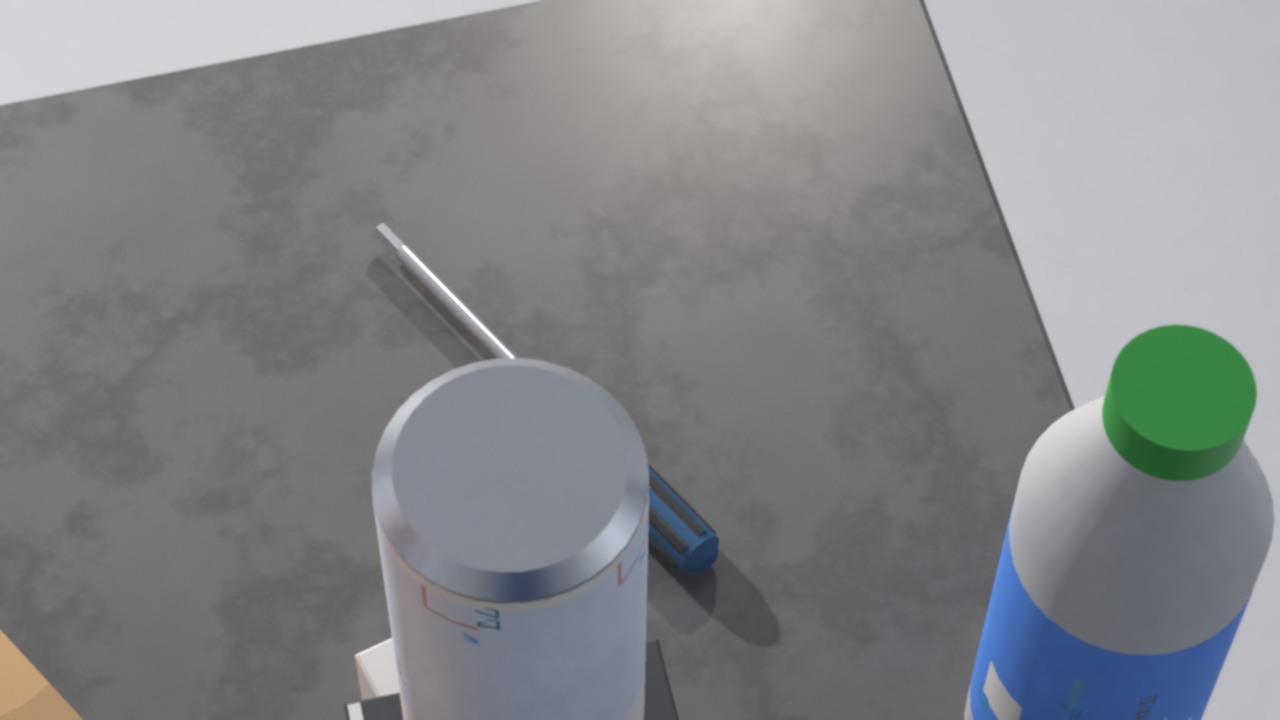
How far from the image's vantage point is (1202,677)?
69.9 cm

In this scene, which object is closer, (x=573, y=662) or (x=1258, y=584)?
(x=573, y=662)

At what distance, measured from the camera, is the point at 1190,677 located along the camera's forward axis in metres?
0.693

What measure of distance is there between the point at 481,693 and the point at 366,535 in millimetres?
198

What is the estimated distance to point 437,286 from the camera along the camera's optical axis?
83.2cm

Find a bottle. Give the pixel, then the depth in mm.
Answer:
(1130,544), 650 mm

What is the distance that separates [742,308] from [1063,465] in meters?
0.194

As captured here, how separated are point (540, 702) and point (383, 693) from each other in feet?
0.399

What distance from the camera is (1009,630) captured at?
0.704 m

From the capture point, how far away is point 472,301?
2.757 feet

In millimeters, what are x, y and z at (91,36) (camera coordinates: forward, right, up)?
(1942, -347, 205)

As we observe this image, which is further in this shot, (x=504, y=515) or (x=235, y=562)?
(x=235, y=562)

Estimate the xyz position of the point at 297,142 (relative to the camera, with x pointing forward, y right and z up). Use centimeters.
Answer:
(86.7, -9.7, 6.1)

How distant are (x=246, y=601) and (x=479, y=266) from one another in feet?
0.387

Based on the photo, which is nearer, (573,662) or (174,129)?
(573,662)

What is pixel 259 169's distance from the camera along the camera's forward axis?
33.94 inches

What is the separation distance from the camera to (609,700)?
631 millimetres

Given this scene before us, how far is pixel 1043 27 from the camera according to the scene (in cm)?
195.2
